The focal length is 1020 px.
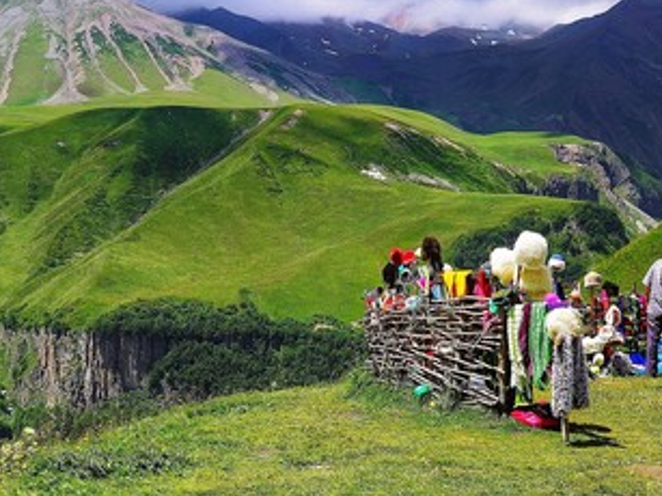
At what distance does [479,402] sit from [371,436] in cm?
321

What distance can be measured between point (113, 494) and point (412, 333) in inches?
464

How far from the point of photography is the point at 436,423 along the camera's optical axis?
25.3 metres

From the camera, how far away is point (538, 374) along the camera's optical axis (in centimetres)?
2308

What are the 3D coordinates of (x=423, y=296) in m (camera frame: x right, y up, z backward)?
(2.55, -1.35, -28.66)

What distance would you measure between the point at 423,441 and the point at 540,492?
5.33m

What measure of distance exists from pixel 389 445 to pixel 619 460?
4.98 metres

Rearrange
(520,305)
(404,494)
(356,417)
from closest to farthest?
(404,494), (520,305), (356,417)

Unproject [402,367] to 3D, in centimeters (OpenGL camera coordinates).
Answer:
(204, -346, -2981)

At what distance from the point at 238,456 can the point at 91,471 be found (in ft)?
11.1

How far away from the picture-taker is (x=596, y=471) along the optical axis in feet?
64.0

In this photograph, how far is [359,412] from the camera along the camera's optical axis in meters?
28.3

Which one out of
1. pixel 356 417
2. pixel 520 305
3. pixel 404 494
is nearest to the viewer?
pixel 404 494

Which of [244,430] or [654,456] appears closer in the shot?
[654,456]

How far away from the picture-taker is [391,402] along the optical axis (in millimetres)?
28934

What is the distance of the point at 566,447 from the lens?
21720 millimetres

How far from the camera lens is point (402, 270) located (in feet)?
106

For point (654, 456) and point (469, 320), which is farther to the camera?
point (469, 320)

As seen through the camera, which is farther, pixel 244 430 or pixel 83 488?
pixel 244 430

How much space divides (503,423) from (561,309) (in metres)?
3.52

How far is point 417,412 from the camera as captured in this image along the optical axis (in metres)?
26.9

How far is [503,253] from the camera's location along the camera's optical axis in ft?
80.4

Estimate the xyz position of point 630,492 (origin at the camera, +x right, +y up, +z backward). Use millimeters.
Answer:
(5096, -4180, -17930)
